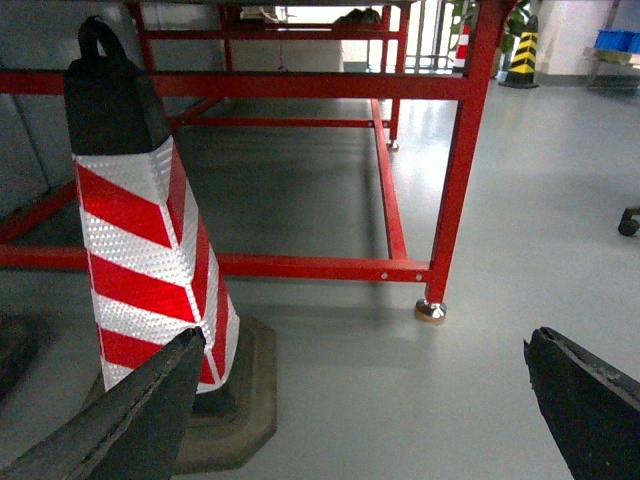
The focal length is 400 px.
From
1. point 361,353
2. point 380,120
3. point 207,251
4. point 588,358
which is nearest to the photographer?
point 588,358

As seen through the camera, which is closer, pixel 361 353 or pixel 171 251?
pixel 171 251

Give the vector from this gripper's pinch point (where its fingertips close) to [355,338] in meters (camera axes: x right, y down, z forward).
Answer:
(0.056, 0.189, 0.835)

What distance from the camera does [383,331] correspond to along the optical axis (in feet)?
3.13

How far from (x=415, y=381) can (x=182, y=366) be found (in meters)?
0.81

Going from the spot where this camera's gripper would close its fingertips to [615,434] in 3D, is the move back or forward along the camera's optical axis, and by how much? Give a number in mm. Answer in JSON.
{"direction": "back", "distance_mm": 31}

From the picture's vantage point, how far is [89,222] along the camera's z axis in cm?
54.2

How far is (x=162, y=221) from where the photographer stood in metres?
0.55

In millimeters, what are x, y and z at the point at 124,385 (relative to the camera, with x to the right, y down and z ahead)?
(-41, 28, 80)

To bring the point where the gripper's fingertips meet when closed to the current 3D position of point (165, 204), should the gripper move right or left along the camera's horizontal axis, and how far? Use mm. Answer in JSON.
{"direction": "left", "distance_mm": 233}

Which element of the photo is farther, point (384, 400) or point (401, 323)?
point (401, 323)

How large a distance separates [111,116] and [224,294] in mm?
389

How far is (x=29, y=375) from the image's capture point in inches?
33.12

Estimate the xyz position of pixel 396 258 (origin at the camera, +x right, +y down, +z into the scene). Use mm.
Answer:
(167, 25, 974)

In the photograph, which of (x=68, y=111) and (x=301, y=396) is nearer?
(x=68, y=111)

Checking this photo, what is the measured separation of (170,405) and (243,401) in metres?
0.72

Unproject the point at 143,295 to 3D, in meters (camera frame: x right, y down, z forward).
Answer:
(-0.274, 0.071, 0.594)

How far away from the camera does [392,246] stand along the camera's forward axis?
3.341 feet

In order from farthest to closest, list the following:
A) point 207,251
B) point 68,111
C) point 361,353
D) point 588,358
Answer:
point 361,353, point 207,251, point 68,111, point 588,358

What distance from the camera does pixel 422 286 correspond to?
1.11 m

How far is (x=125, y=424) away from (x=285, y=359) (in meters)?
0.84

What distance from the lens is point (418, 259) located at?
1.21 meters

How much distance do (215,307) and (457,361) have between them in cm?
53.0

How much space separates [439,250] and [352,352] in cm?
29.9

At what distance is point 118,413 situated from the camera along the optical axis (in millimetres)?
72

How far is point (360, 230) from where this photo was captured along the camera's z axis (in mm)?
1371

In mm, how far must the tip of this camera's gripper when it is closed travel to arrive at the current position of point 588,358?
49
